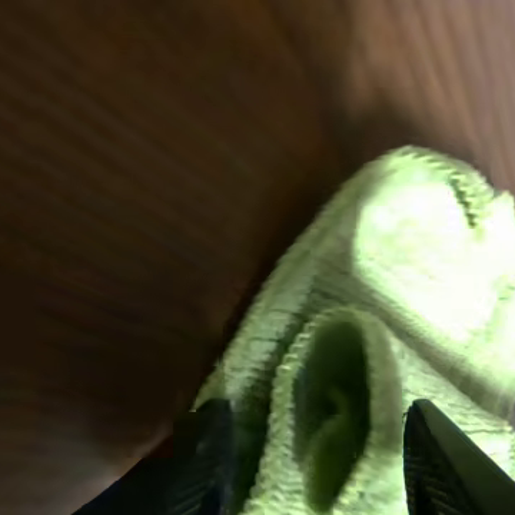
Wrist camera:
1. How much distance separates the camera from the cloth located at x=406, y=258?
0.145m.
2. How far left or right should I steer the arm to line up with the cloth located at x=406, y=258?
Right by 0.030m.
